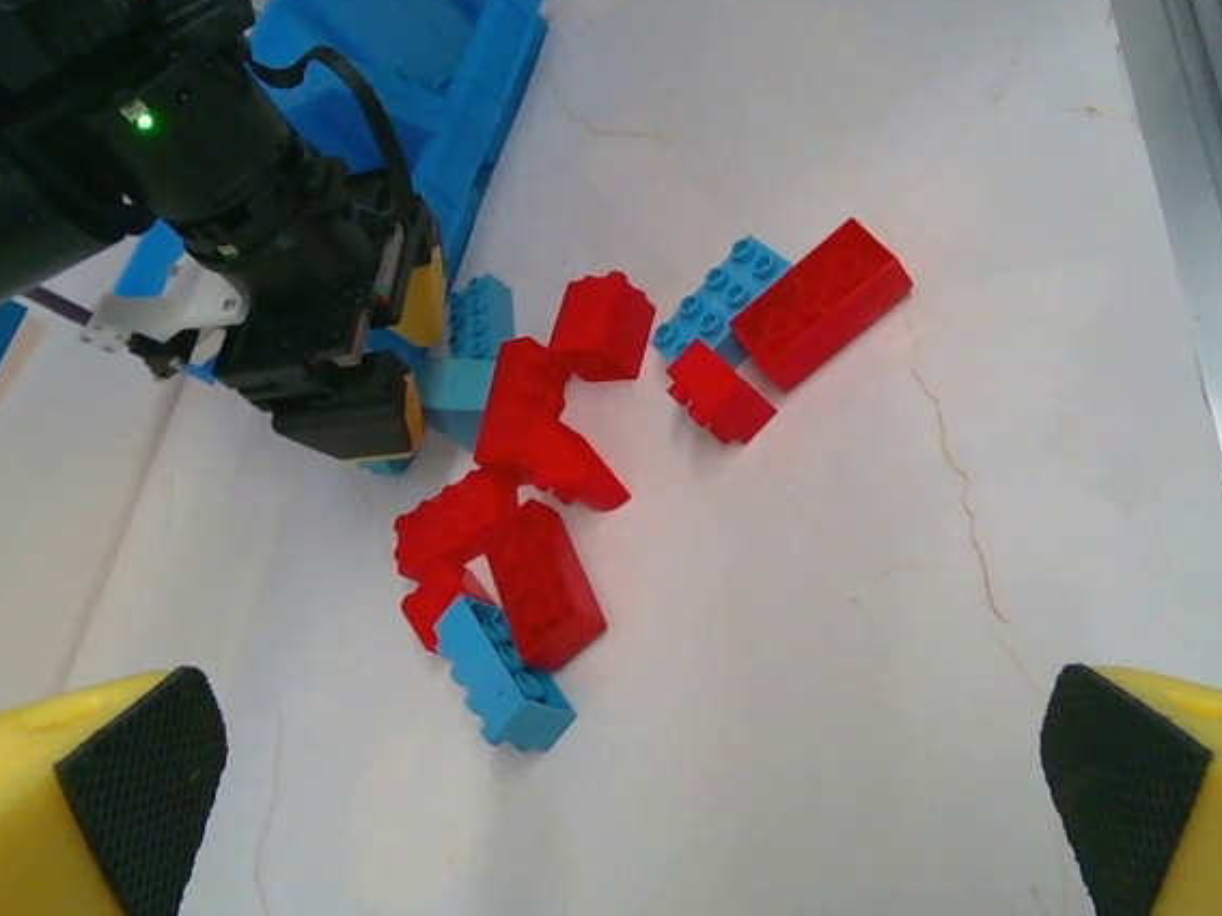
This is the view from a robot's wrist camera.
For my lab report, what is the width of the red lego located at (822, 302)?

About 36 mm, judging by the image.

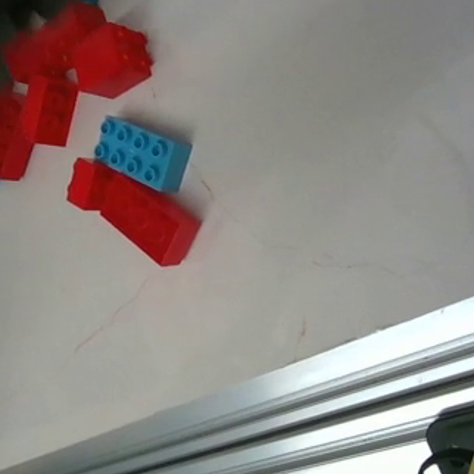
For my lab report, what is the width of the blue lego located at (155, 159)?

About 31 mm, judging by the image.

